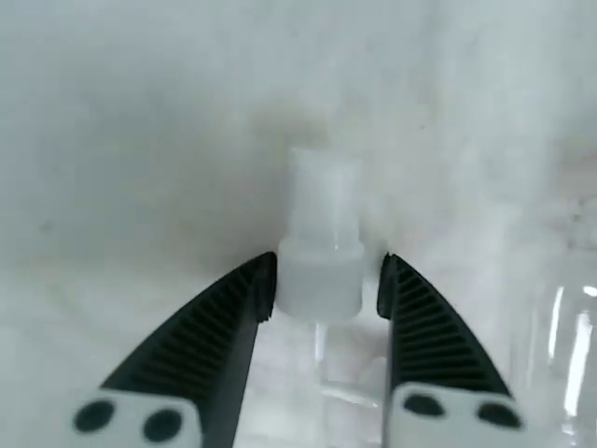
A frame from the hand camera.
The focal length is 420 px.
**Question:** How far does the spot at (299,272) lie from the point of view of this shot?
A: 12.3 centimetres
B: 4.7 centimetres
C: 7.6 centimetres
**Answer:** A

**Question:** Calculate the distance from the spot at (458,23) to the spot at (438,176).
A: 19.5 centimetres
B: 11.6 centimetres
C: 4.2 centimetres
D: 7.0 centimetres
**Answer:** C

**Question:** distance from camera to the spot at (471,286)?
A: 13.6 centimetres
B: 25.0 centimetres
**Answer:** A

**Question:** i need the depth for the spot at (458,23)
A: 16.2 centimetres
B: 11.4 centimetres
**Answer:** B

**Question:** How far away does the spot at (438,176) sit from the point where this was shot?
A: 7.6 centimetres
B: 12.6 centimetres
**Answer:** B

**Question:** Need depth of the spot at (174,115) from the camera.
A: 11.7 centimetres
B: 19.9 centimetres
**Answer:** A

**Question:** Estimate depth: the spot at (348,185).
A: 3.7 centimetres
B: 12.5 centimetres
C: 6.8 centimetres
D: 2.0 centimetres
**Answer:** B

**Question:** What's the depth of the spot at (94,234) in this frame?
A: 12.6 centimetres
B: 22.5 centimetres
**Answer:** A

